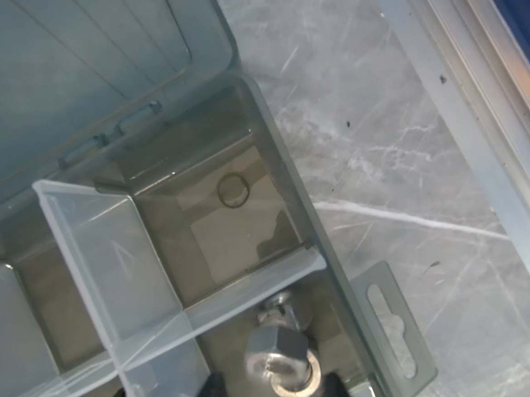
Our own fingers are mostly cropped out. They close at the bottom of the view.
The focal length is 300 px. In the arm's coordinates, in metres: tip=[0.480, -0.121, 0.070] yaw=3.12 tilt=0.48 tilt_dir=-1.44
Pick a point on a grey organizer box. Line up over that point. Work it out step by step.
Grey organizer box: pixel (79, 287)
Where the gripper would land: (284, 329)
Gap right in the picture ~ -0.062 m
Gap up in the picture ~ 0.030 m
Picture right, in the arm's axes = (cos(yaw), sin(yaw)) = (cos(3.12), sin(3.12)) = (-1.000, 0.022)
Picture up, in the arm's axes = (-sin(yaw), cos(yaw)) = (-0.022, -1.000)
Move = gap right * picture right + gap up * picture up = -0.062 * (-1.000, 0.022) + 0.030 * (-0.022, -1.000) = (0.061, -0.031) m
Target = tip + move = (0.480, -0.121) + (0.061, -0.031) = (0.541, -0.152) m
Length of the move = sqrt(0.061**2 + (-0.031)**2) = 0.068 m
Already lined up (within 0.02 m)? 0.068 >= 0.02, so no
